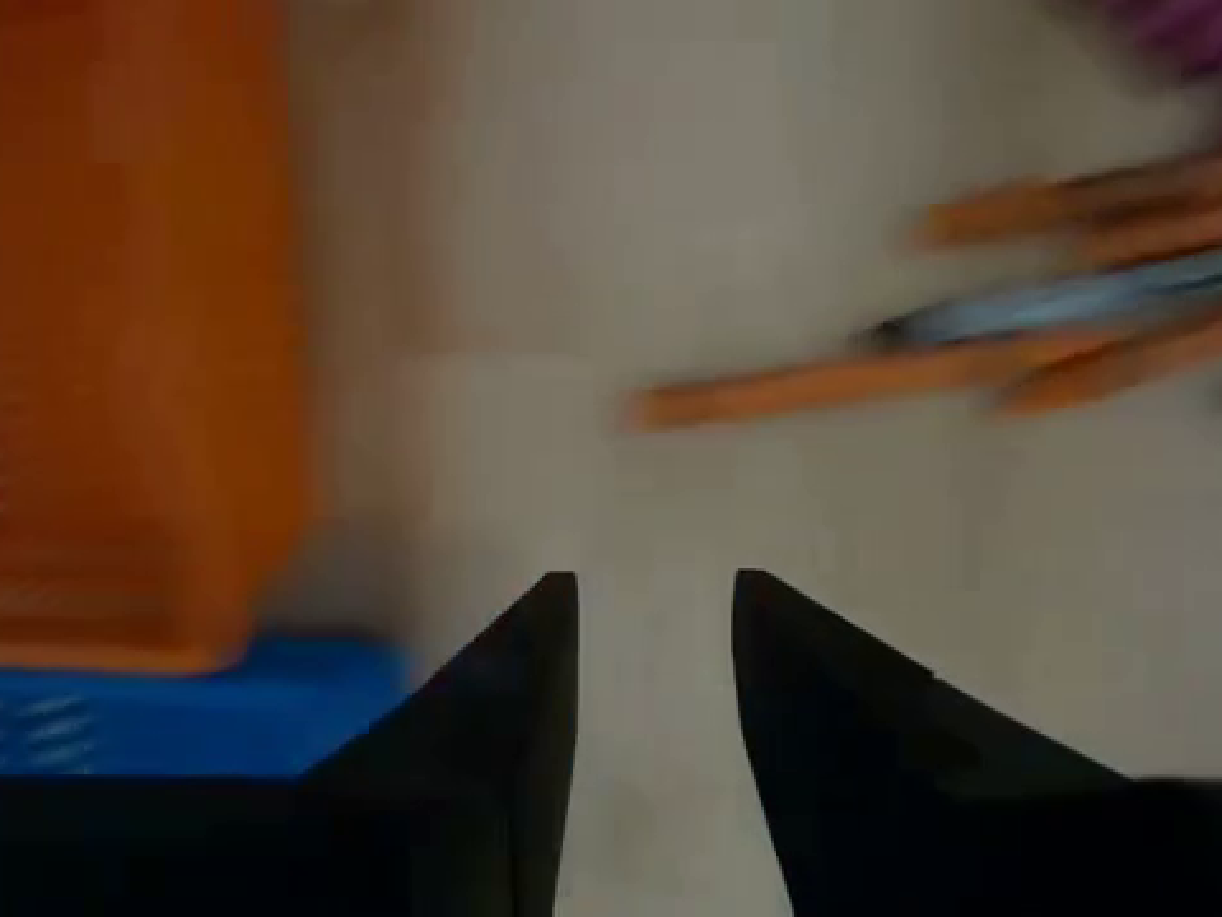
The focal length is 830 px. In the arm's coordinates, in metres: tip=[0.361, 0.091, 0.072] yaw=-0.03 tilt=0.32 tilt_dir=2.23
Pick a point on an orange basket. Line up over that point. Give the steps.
Orange basket: at (14, 332)
Spot straight below the gripper: (696, 505)
Error right in the image ≈ -0.170 m
Error up in the image ≈ 0.039 m
Image right, in the arm's axes = (cos(yaw), sin(yaw)) = (cos(-0.03), sin(-0.03)) = (1.000, -0.030)
Image up, in the arm's axes = (-sin(yaw), cos(yaw)) = (0.030, 1.000)
Move = error right * image right + error up * image up = -0.170 * (1.000, -0.030) + 0.039 * (0.030, 1.000) = (-0.169, 0.044) m
Target = tip + move = (0.361, 0.091) + (-0.169, 0.044) = (0.192, 0.135) m
Distance to move = sqrt((-0.169)^2 + 0.044^2) = 0.175 m
Already lined up (within 0.02 m)? 0.175 >= 0.02, so no
